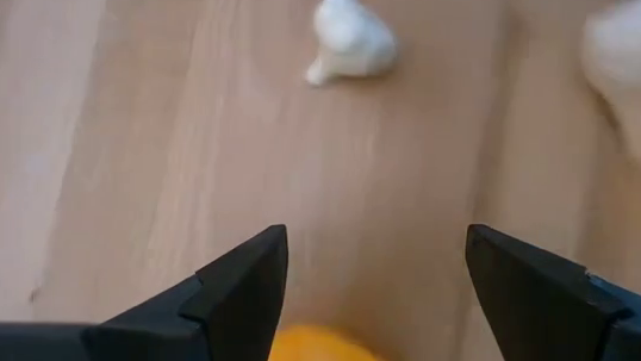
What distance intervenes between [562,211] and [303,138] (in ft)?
0.391

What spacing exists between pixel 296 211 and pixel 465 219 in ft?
0.246

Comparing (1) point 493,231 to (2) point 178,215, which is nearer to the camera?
(1) point 493,231

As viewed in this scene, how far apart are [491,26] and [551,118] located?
50 millimetres

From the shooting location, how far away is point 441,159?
0.169 m

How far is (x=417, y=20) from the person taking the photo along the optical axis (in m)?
0.175

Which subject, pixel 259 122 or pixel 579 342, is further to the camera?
pixel 259 122

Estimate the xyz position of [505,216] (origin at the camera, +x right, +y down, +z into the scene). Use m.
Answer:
(0.081, 0.016, 0.165)

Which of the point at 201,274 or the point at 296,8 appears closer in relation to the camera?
the point at 201,274

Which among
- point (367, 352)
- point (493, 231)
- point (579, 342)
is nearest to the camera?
point (579, 342)

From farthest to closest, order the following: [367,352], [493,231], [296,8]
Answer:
1. [296,8]
2. [367,352]
3. [493,231]

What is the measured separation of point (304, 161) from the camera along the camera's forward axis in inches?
6.91

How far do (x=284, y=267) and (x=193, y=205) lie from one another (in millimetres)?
92

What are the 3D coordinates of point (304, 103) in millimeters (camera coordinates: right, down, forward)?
(-7, -35, 178)

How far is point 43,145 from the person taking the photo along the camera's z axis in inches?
7.43

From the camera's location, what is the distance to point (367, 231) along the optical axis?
17.0 cm

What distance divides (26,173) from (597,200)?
0.858 ft

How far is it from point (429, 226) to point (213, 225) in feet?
0.317

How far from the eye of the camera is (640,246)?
15.8 cm

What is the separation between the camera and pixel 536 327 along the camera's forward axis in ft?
0.236

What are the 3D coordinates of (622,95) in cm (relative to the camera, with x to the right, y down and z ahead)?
(12.1, -3.4, 14.6)

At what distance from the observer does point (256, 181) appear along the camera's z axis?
177 millimetres

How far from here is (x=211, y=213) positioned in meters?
0.178
